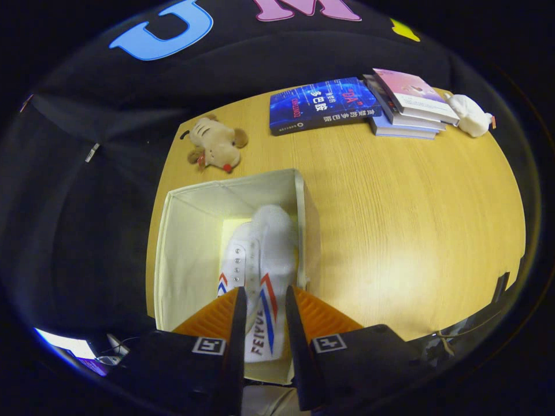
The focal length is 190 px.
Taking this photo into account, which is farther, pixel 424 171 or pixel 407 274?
pixel 424 171

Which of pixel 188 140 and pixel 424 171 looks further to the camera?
pixel 188 140

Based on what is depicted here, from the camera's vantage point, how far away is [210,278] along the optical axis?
324 mm

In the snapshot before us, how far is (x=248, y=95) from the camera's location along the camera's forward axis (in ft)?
1.993

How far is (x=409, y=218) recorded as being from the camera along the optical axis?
28.8 cm

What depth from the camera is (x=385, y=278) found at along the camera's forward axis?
0.269 metres

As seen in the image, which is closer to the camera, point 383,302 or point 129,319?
point 383,302

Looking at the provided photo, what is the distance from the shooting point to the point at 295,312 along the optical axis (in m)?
0.100

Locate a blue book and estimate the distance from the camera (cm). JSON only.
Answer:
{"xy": [321, 104], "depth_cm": 37.6}

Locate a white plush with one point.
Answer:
(470, 115)

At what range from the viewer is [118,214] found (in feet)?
2.207

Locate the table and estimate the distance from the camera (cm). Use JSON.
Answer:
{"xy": [411, 231], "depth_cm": 27.8}

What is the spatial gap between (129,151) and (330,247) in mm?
1048

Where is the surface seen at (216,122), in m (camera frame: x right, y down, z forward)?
(-0.171, -0.284, 0.476)

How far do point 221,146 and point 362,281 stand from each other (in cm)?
44.8

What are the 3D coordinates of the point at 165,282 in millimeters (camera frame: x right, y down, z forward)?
(-165, 126, 223)

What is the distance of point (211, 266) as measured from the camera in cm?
33.5

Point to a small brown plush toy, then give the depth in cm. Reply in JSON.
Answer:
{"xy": [217, 145], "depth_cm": 42.6}

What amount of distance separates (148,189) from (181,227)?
81.2 centimetres

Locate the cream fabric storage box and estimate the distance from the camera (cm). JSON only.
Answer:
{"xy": [186, 248], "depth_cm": 28.1}

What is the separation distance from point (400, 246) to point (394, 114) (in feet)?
1.021

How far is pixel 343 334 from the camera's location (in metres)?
0.066
